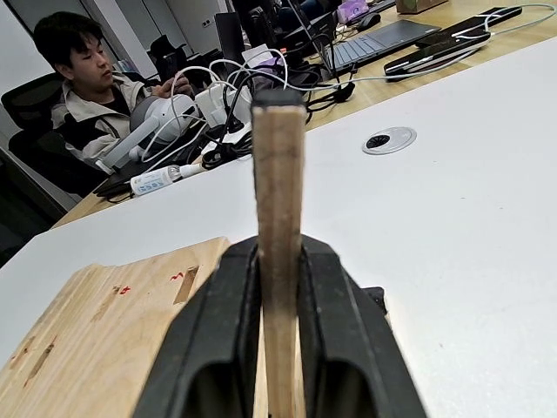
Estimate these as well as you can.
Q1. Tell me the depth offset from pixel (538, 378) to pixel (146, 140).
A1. 515 mm, approximately.

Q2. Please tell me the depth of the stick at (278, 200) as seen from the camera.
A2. 71 mm from the camera.

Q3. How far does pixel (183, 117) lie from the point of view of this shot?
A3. Looks like 622 mm.

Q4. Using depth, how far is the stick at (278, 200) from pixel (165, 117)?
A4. approx 629 mm

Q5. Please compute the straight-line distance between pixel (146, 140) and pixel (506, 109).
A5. About 656 mm apart.

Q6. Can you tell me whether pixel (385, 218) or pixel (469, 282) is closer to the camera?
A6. Pixel (469, 282), it seems.

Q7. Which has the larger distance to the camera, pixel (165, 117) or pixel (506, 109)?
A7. Pixel (165, 117) is the farther one.

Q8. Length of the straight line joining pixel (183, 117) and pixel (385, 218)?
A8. Straight line: 566 mm.

